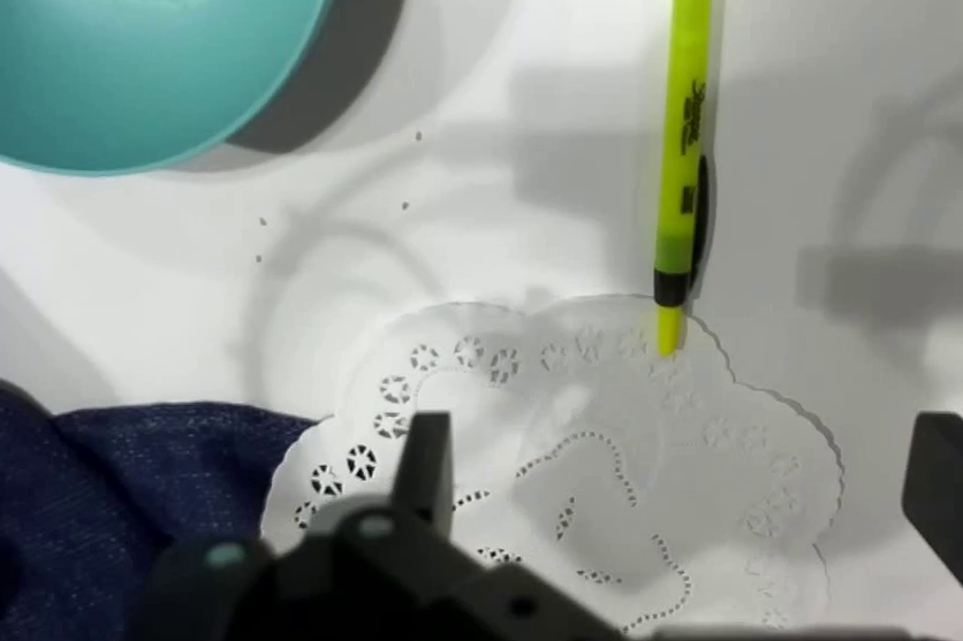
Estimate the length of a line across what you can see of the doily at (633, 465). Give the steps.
Real size ~ 21.1 cm
Edges: (340, 394), (834, 514)
Size in the image = sqrt((834 - 340)**2 + (514 - 394)**2) = 508 px
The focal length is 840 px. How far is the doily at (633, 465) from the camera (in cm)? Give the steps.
Depth = focal length * real size / size in the image = 840 * 21.1 / 508 = 34.9 cm
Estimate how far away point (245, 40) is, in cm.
26.4
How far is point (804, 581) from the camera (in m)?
0.374
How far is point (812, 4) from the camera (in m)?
0.270
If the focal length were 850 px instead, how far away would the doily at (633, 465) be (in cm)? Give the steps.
Depth = focal length * real size / size in the image = 850 * 21.1 / 508 = 35.3 cm
